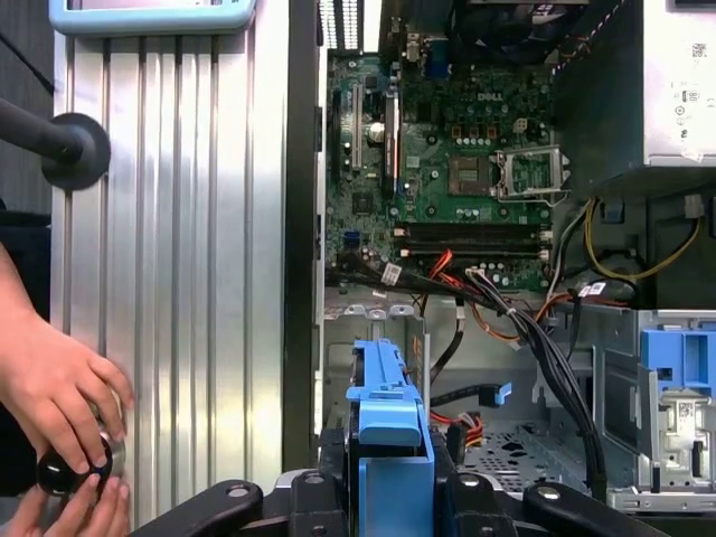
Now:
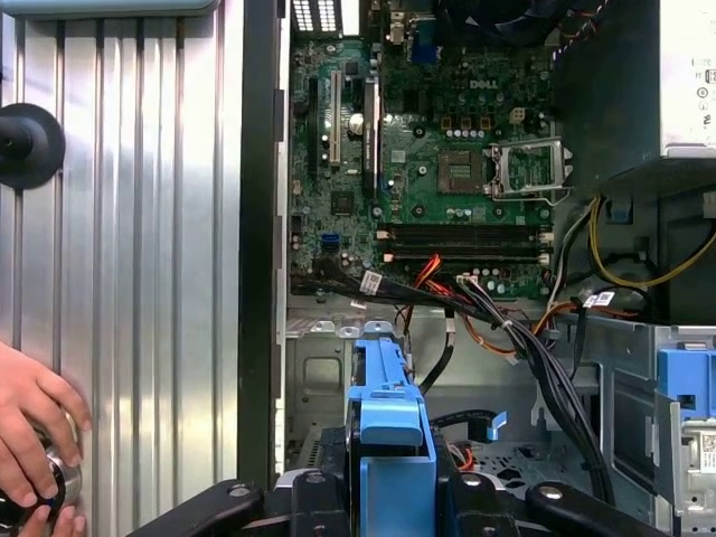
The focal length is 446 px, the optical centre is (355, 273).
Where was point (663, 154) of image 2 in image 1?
[646, 163]
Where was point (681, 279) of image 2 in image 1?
[667, 272]
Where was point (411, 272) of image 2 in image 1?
[424, 266]
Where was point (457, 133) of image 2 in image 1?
[465, 141]
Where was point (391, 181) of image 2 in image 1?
[406, 184]
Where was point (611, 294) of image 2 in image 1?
[602, 285]
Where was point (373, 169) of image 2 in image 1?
[393, 174]
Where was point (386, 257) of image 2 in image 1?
[402, 252]
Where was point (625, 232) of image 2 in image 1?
[618, 230]
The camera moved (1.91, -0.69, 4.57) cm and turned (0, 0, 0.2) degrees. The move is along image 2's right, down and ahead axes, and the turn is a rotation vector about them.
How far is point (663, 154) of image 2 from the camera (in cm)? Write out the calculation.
Same point in image 1: (646, 163)
Lens distortion: small
With the camera's turn undone = (646, 163) rotated by (0, 0, -0.2) degrees = (646, 162)
Disparity in x = 646 - 663 = -17 px
Pixels from centre = 646 - 355 = 291 px
Depth = (focal length * move right - pixels from centre * move ahead) / disparity = (446 * 1.91 - 291 * 4.57) / (-17) = (851.86 - 1329.87) / (-17) = -478.01 / (-17) = 28.1 cm
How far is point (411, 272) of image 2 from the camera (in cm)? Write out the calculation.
Same point in image 1: (424, 266)
Lens distortion: small
With the camera's turn undone = (424, 266) rotated by (0, 0, -0.2) degrees = (424, 266)
Disparity in x = 424 - 411 = 13 px
Pixels from centre = 424 - 355 = 69 px
Depth = (focal length * move right - pixels from centre * move ahead) / disparity = (446 * 1.91 - 69 * 4.57) / 13 = (851.86 - 315.33) / 13 = 536.53 / 13 = 41.3 cm
